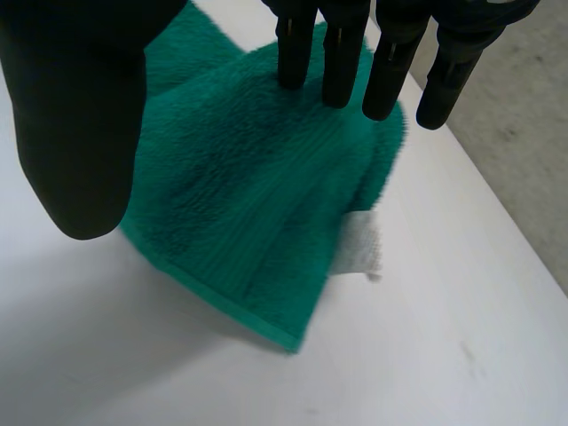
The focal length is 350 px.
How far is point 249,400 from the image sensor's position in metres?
0.187

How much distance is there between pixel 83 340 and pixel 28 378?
0.023 metres

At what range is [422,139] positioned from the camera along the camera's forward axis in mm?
535

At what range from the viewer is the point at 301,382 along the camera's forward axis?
0.210m

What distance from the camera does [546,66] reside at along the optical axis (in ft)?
1.807

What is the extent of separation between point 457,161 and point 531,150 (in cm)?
12.2

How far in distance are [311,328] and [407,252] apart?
6.26 inches

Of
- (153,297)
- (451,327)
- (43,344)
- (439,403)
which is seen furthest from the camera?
(451,327)

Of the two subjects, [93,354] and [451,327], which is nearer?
[93,354]

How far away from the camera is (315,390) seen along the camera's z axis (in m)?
0.213

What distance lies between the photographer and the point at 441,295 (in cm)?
34.6

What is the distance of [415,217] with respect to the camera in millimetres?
394

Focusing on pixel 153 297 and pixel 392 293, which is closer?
pixel 153 297

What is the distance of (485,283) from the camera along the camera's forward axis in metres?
0.416

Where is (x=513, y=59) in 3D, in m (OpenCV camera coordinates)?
(0.389, -0.251, 0.579)

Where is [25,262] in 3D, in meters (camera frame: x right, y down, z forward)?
(-0.118, 0.024, 0.160)

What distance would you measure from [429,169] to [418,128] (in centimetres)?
9.6

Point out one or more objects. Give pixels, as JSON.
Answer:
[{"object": "small white tag", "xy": [360, 248]}]
